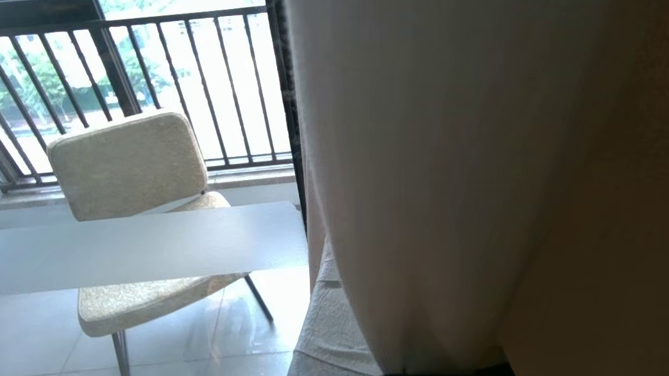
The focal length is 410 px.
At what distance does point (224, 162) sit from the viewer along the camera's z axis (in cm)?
198.4

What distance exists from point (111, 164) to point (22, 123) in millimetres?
689

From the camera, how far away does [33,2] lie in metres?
1.600

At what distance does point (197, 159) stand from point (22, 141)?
915 millimetres

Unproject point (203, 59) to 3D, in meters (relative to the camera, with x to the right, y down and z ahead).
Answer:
(-0.516, -0.511, 1.713)

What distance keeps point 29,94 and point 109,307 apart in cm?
107.6

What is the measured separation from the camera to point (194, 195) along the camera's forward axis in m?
1.704

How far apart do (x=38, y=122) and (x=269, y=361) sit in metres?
1.446

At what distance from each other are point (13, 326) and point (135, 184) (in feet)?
2.654

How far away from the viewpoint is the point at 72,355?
5.287 ft

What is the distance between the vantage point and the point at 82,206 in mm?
1543

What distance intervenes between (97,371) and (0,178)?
3.595ft

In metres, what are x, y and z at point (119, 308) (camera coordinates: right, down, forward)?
(-0.653, 0.371, 1.309)

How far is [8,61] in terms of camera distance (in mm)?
1721

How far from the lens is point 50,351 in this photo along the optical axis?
1.636m

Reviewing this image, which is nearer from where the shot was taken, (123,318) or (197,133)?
(123,318)

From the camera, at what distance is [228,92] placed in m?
1.798

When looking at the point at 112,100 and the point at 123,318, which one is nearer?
the point at 123,318

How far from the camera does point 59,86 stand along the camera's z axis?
5.861 feet

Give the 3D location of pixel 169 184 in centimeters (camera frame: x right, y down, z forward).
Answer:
(-62.9, -1.2, 165.2)
